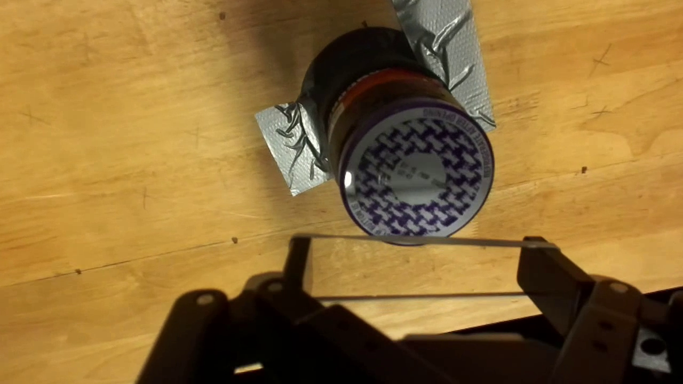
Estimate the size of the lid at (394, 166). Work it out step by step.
Real size ≈ 6.5 cm
Edge pixels: (340, 166), (493, 168)
Size in pixels = √((493 - 340)² + (168 - 166)²) = 153 px
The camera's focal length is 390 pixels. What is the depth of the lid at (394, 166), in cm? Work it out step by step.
Depth = focal length · real size / size in pixels = 390 · 6.5 / 153 = 16.6 cm
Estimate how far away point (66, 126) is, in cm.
28.2
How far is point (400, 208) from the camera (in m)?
0.173
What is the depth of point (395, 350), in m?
0.082
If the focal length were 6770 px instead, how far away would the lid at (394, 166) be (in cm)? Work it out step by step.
Depth = focal length · real size / size in pixels = 6770 · 6.5 / 153 = 287.6 cm
